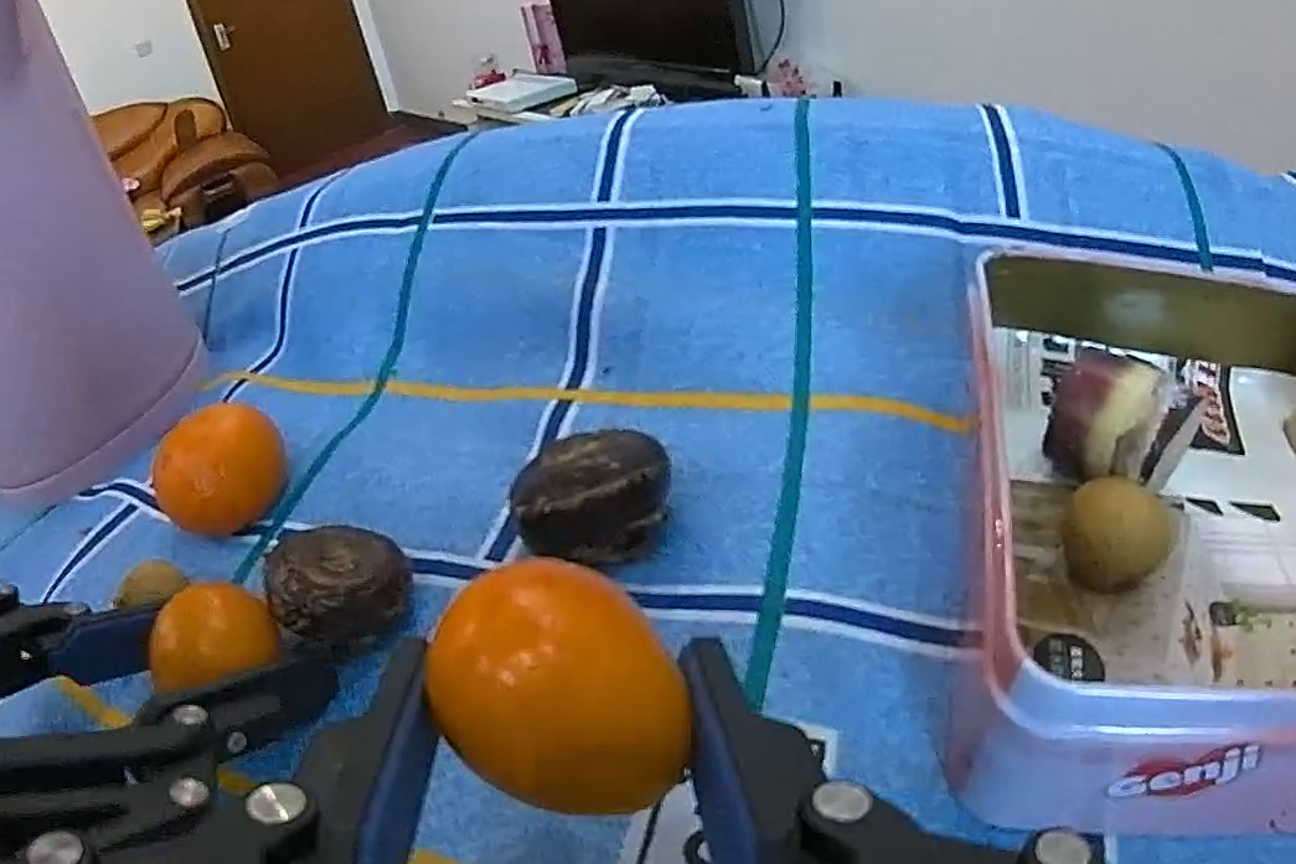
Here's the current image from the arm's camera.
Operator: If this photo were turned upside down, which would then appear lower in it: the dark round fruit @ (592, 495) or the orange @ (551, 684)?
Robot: The dark round fruit.
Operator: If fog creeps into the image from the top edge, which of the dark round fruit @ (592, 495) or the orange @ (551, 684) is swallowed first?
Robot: The dark round fruit.
